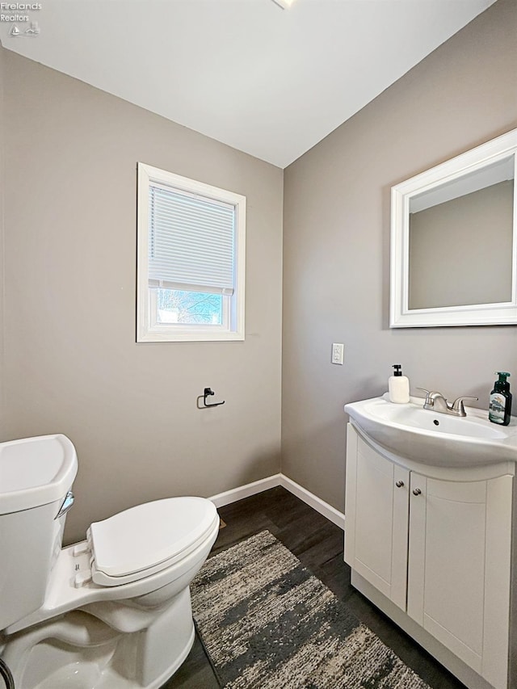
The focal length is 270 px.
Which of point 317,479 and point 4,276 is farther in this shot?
point 317,479

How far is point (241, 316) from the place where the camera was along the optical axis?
193cm

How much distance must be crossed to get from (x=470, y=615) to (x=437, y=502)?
326 millimetres

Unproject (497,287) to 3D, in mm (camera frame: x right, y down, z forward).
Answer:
(927, -223, 1061)

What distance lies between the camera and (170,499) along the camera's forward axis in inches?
47.0

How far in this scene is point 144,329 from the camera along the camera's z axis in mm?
1576

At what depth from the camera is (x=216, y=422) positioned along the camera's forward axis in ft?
6.11

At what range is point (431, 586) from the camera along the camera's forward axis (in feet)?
3.16

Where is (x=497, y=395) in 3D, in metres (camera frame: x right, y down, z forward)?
(0.85, 0.18, 0.98)

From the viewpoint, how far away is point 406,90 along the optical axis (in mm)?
1331

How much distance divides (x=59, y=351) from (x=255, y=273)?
4.25ft

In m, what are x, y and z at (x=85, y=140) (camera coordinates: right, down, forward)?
(-0.89, -1.05, 1.40)

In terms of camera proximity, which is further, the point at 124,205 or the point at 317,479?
the point at 317,479

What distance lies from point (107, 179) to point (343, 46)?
130cm

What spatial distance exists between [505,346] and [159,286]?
169 centimetres

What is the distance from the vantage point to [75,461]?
913mm

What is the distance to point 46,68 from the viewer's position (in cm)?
129

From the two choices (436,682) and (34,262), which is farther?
(34,262)

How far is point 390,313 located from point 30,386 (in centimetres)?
179

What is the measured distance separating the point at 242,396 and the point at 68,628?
4.34 feet

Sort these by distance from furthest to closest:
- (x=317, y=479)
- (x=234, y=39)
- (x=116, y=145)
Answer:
(x=317, y=479), (x=116, y=145), (x=234, y=39)

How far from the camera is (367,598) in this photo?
1.24 metres

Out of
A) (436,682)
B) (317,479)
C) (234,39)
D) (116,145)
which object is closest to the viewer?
(436,682)
